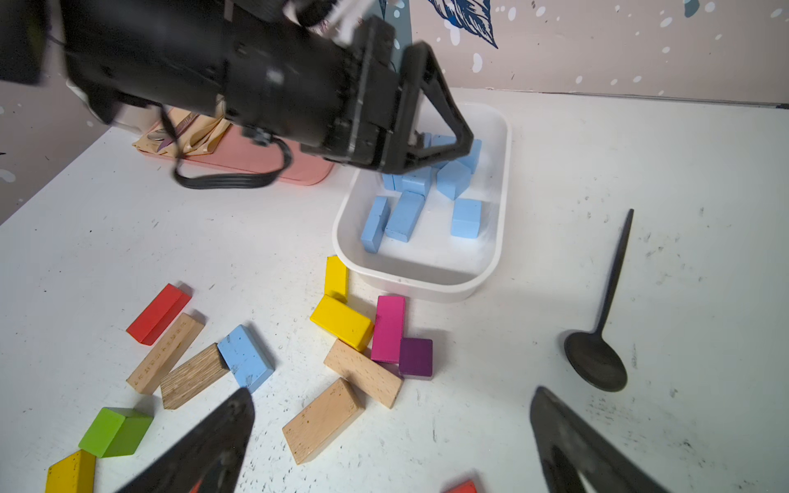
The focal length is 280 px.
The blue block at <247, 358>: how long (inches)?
2.5 in
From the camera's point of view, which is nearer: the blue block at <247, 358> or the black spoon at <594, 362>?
The black spoon
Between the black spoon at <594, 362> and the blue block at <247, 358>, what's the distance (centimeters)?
32.1 cm
